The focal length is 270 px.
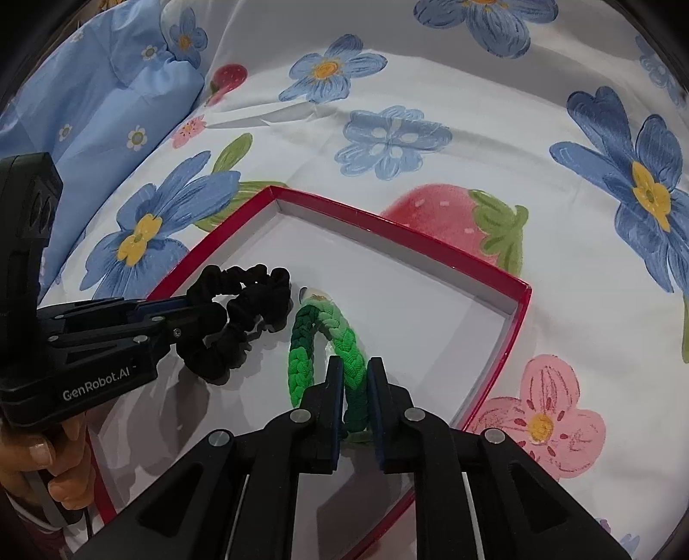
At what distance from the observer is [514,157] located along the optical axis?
0.565 feet

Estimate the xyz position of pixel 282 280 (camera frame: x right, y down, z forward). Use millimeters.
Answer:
(-41, -9, 157)

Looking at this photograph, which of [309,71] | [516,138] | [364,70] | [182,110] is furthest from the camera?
[182,110]

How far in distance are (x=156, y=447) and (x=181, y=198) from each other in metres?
0.261

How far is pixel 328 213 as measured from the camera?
0.186 meters

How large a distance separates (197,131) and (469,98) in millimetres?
405

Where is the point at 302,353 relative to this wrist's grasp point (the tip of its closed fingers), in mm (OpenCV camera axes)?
(-25, -7, 4)

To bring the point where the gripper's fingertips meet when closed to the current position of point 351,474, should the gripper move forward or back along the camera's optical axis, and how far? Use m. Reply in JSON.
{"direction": "back", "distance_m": 0.025}

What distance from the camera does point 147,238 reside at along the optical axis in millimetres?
236

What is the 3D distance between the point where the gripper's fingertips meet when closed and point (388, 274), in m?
0.063

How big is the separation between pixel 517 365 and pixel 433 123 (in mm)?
221

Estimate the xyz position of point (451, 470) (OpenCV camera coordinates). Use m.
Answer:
(0.025, 0.044, 0.052)

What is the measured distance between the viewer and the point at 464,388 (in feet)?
0.384

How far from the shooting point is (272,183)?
0.756 feet

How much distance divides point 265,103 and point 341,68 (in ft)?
0.382

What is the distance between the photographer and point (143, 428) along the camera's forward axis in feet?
0.423

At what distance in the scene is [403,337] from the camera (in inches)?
5.45

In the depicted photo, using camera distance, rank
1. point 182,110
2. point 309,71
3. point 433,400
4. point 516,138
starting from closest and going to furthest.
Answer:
point 433,400
point 516,138
point 309,71
point 182,110

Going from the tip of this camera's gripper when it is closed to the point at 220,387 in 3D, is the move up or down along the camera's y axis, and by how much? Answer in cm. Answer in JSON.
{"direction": "down", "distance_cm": 2.0}

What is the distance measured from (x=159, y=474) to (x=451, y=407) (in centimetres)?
18.8

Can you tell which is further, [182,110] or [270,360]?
[182,110]

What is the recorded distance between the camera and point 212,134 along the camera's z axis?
1.010ft

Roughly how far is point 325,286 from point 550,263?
5.74 inches

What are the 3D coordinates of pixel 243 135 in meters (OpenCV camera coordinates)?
(-0.140, -0.211, 0.283)

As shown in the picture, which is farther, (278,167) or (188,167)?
(188,167)

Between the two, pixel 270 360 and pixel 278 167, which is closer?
pixel 270 360

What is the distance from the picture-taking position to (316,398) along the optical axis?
0.288 ft
